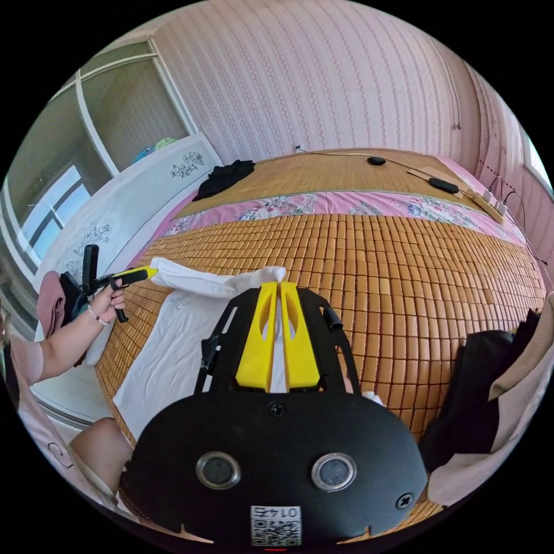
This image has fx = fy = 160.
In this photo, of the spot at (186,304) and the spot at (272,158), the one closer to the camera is the spot at (186,304).
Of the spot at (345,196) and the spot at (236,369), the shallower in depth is the spot at (236,369).
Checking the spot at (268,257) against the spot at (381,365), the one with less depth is the spot at (381,365).
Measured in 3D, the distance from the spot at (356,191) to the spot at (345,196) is six centimetres.
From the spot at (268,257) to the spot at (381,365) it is thirty-two centimetres.
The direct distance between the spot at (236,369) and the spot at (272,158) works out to one hundred forty-seven centimetres.
